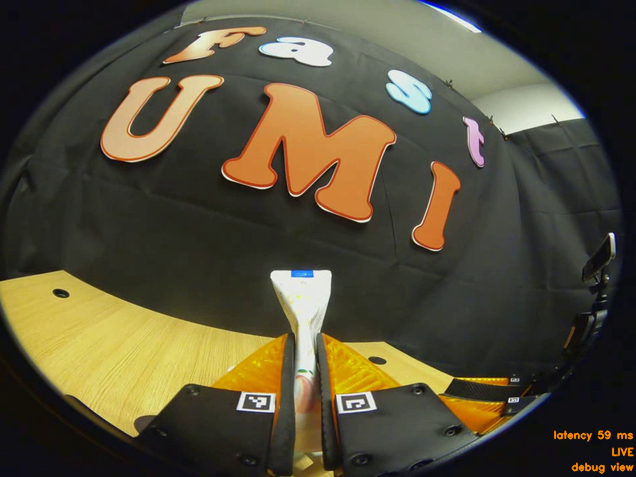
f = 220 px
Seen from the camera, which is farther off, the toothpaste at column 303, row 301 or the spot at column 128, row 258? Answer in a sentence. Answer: Between the toothpaste at column 303, row 301 and the spot at column 128, row 258, the object deeper in the scene is the spot at column 128, row 258.
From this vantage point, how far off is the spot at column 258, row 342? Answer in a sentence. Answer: From where the picture was taken, the spot at column 258, row 342 is about 19.8 in away.
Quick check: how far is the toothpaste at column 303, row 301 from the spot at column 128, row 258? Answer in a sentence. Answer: Measured in 3D, the distance from the toothpaste at column 303, row 301 to the spot at column 128, row 258 is 19.7 in.
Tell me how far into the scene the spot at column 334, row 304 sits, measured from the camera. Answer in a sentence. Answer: As far as I can tell, the spot at column 334, row 304 is 22.1 in from the camera.
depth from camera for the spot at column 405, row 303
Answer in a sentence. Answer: The spot at column 405, row 303 appears at a camera distance of 26.0 in.
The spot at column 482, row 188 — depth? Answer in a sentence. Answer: The photo places the spot at column 482, row 188 at a depth of 25.9 in.
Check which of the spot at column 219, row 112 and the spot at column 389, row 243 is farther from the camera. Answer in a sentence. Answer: Out of the spot at column 219, row 112 and the spot at column 389, row 243, the one further from the camera is the spot at column 389, row 243.
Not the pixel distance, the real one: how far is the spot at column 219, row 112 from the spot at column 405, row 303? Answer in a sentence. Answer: A string stretched from the spot at column 219, row 112 to the spot at column 405, row 303 would measure 33.0 in.
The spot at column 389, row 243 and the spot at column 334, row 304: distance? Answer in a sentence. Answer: The spot at column 389, row 243 and the spot at column 334, row 304 are 9.8 in apart.
